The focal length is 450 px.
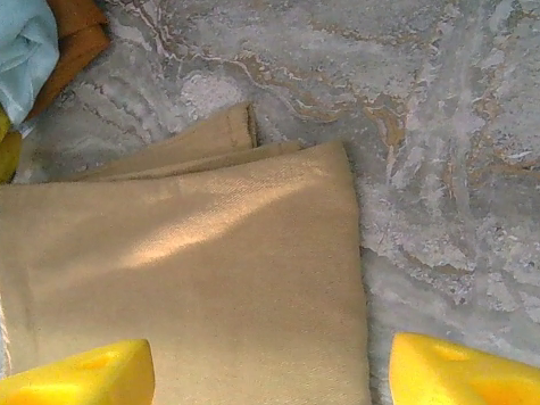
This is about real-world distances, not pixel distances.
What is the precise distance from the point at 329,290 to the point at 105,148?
0.736 ft

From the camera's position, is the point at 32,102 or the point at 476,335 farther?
the point at 32,102

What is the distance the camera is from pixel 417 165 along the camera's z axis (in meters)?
0.243

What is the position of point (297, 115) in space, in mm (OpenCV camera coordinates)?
(17, -55, 278)

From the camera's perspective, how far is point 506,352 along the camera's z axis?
0.228m

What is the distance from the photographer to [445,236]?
239mm

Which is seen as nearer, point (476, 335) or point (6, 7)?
point (476, 335)

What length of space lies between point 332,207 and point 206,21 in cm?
16.3

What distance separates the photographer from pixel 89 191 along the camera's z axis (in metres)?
0.322

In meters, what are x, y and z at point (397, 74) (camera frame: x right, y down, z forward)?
(0.071, -0.071, 0.246)

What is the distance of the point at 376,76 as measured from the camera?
0.252 meters

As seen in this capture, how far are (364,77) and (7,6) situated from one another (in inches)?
9.38

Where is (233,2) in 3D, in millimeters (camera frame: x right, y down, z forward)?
(-25, -136, 297)

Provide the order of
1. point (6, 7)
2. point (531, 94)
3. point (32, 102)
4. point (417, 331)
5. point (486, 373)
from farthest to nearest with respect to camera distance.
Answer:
point (32, 102) > point (6, 7) > point (417, 331) > point (531, 94) > point (486, 373)

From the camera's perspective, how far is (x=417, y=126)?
0.794 feet

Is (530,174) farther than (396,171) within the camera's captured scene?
No

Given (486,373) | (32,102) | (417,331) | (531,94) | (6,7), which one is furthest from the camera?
(32,102)

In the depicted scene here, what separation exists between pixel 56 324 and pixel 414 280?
0.937 ft

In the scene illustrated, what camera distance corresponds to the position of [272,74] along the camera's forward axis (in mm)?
285

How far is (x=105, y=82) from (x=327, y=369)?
0.922 feet

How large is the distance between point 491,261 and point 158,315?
21.9cm

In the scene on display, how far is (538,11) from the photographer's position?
8.27 inches

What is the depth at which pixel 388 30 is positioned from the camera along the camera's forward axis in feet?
0.809
